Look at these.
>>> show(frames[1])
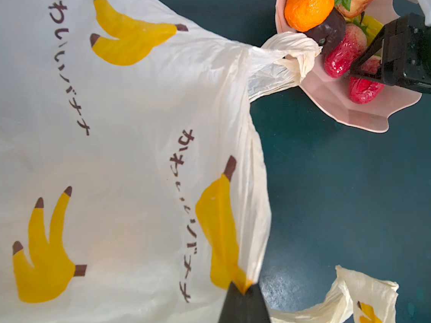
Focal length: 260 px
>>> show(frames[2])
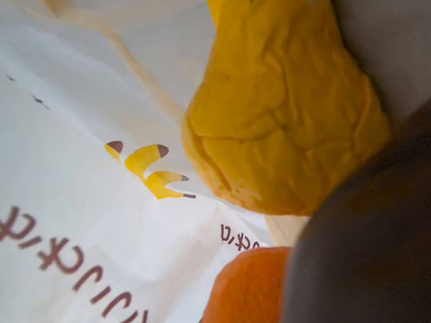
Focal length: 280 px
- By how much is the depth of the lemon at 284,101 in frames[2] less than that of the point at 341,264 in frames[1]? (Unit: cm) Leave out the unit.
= 28.0
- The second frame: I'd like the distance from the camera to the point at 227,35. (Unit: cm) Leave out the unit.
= 7.1
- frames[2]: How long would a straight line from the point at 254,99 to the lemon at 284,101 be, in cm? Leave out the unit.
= 0.7
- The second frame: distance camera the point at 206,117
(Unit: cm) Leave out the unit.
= 7.4
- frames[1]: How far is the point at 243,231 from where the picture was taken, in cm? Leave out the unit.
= 9.1
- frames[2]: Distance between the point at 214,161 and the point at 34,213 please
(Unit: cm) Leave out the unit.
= 5.0
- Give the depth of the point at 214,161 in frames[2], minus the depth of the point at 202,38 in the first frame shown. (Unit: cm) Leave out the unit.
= -5.2
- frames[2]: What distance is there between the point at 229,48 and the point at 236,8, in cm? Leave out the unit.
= 0.9
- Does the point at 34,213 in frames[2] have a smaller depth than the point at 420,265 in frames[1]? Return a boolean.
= True
